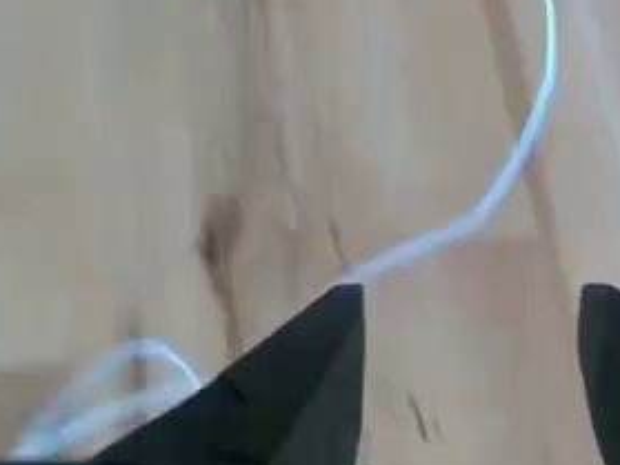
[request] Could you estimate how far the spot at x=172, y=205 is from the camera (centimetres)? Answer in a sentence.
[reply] The distance between the lens and the spot at x=172, y=205 is 27.3 cm.
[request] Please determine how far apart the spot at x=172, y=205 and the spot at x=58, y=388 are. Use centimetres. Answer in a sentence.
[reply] The real-world distance between the spot at x=172, y=205 and the spot at x=58, y=388 is approximately 7.1 cm.
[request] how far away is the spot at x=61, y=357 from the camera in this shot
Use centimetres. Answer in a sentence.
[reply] The spot at x=61, y=357 appears at a camera distance of 25.3 cm.
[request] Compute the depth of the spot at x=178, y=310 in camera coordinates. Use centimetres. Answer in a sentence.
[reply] The spot at x=178, y=310 is at a depth of 25.9 cm.
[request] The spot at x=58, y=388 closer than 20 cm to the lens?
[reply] Nope
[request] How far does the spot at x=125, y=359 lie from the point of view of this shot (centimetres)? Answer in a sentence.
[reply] The spot at x=125, y=359 is at a depth of 25.3 cm.
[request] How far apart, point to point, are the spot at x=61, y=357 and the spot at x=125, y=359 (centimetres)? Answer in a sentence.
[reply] The spot at x=61, y=357 and the spot at x=125, y=359 sit about 2.1 cm from each other.
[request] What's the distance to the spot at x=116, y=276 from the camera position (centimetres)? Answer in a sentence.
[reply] From where the picture was taken, the spot at x=116, y=276 is about 26.3 cm away.
